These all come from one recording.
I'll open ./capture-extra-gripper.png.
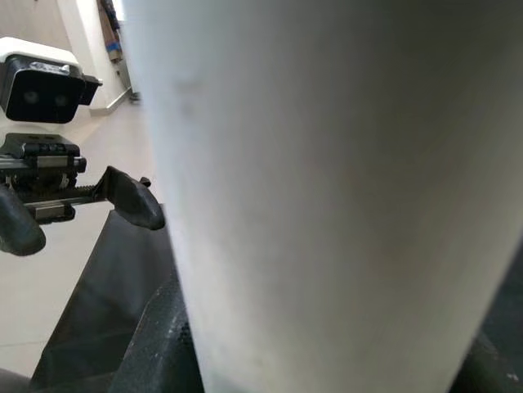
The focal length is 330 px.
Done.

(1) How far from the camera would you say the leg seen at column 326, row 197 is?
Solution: 4.6 centimetres
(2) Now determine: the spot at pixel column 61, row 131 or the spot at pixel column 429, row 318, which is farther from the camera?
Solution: the spot at pixel column 61, row 131
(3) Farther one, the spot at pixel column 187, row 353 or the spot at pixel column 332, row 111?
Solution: the spot at pixel column 187, row 353
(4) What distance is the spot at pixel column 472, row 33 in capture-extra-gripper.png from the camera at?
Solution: 3.7 centimetres
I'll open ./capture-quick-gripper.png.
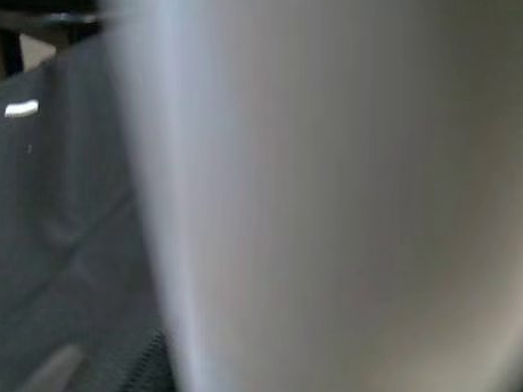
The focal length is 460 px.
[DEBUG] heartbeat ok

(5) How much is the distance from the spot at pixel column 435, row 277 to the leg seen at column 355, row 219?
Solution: 1.4 centimetres
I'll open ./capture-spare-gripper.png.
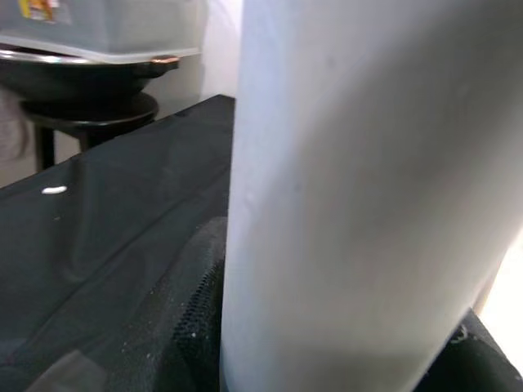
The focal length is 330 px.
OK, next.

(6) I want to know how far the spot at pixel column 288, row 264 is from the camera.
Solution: 5.7 centimetres
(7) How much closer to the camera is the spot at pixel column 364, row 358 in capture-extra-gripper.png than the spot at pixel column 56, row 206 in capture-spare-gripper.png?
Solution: 28.4 centimetres
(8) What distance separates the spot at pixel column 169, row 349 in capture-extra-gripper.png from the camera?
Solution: 6.4 centimetres
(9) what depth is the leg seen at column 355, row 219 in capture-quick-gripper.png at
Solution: 4.9 centimetres
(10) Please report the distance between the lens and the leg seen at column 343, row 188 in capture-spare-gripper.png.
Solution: 5.0 centimetres
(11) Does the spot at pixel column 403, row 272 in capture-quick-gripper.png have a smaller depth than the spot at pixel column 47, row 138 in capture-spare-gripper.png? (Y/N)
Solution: Y
